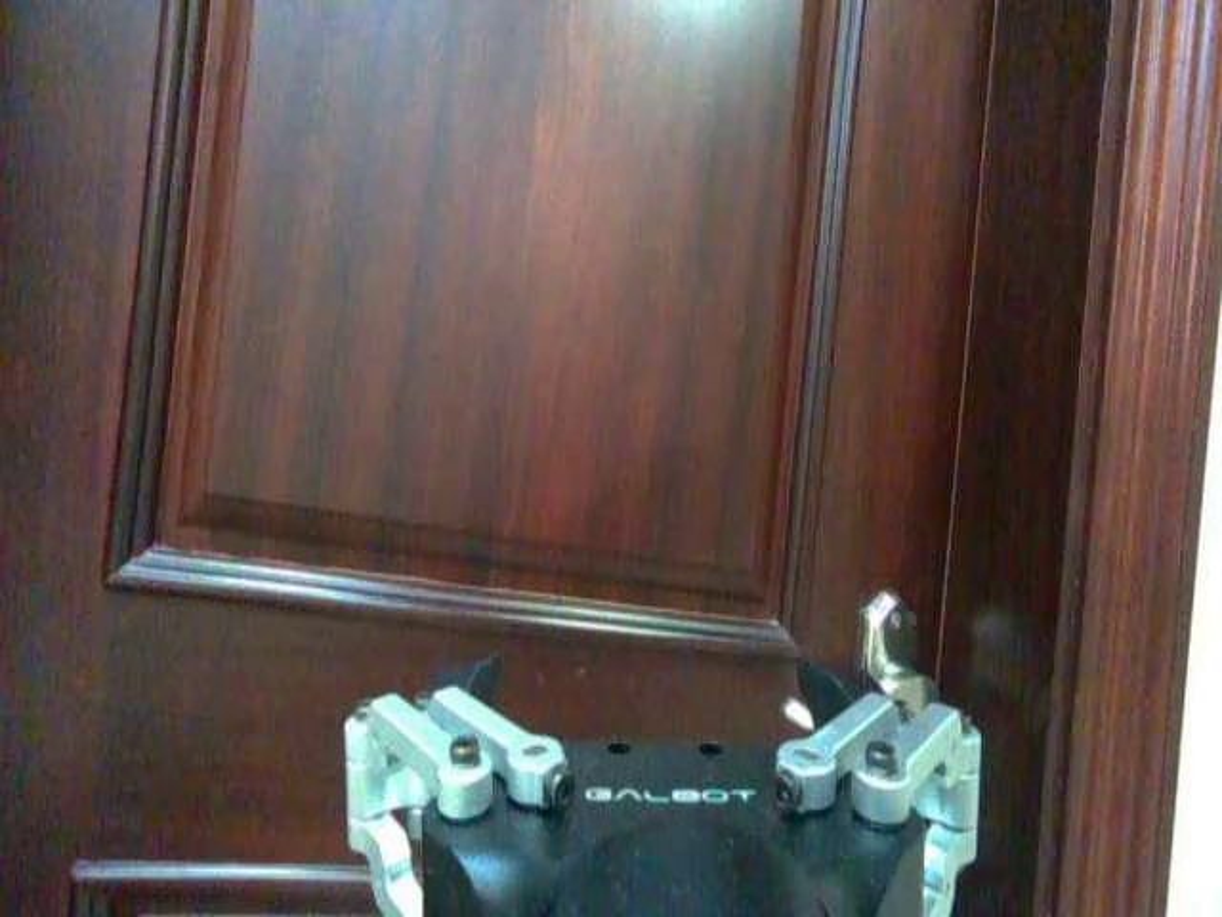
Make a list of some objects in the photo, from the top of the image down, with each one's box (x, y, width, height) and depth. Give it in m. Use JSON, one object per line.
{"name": "brown wooden door", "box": [0, 0, 991, 913], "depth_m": 0.425}
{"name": "wooden door frame", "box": [1037, 0, 185, 915], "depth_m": 0.382}

